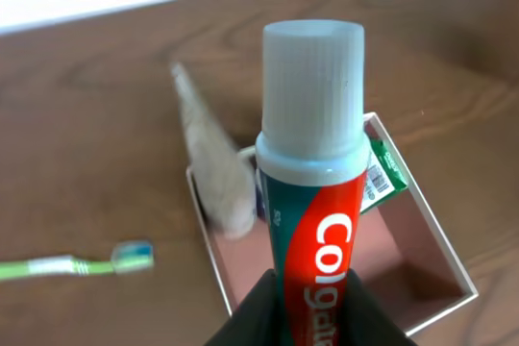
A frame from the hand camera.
Under 3 cm from my fingertips to the bottle near x=312, y=142?
no
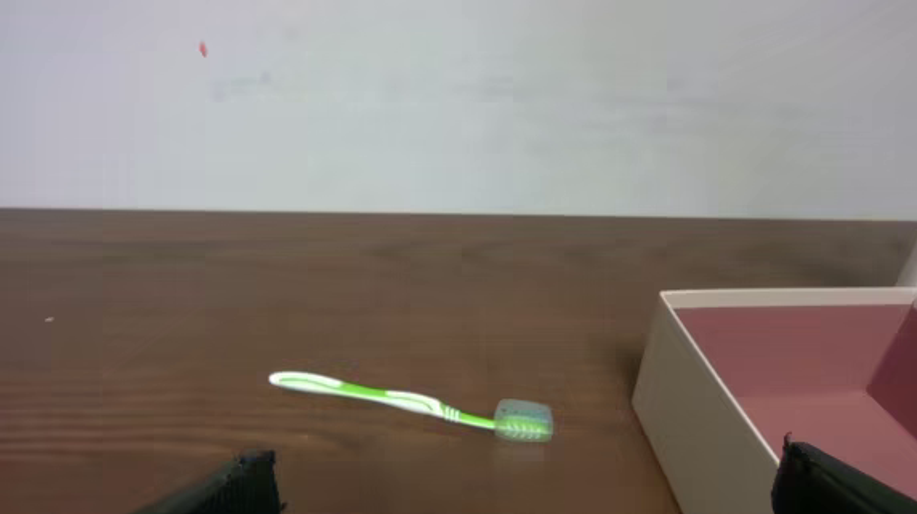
Under 10 cm from my fingertips to the green-and-white toothbrush?
no
